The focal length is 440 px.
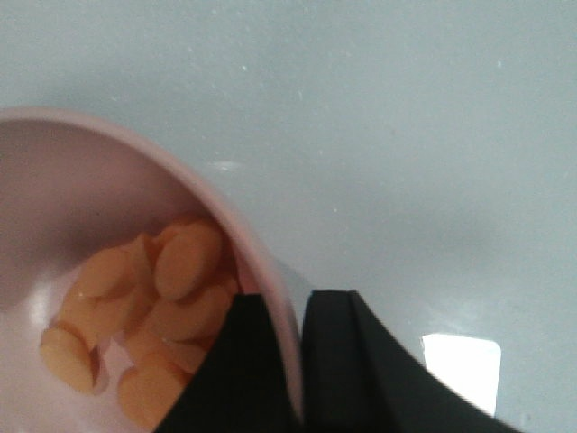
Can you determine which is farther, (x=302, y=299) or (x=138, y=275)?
(x=302, y=299)

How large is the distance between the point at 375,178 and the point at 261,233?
0.167 ft

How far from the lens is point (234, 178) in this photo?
0.596ft

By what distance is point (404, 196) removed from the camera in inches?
6.74

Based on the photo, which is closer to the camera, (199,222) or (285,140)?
(199,222)

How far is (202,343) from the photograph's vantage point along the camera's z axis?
146 mm

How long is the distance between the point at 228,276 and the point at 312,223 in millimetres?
47

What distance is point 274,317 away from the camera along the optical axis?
0.330ft

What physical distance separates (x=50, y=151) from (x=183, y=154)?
0.060 m

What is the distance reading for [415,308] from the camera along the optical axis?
17.1 cm

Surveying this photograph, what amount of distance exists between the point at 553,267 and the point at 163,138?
0.524 ft

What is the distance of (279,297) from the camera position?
16.7 centimetres

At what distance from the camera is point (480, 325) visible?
16.7 centimetres

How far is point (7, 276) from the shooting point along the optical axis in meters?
0.150

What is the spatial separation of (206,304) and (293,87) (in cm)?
9.1

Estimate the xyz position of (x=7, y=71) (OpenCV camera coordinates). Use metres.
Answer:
(-0.126, -0.060, 0.197)

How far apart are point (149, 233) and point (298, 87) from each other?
81mm

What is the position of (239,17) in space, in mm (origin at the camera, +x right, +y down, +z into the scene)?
(-21, -77, 180)

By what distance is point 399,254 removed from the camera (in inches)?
6.76

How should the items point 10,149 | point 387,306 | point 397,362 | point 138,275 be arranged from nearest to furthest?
point 397,362 < point 10,149 < point 138,275 < point 387,306

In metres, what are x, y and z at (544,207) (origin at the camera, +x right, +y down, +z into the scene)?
(0.093, 0.000, 0.163)

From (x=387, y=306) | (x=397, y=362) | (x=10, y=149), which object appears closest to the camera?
(x=397, y=362)

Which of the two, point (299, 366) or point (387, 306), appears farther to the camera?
point (387, 306)
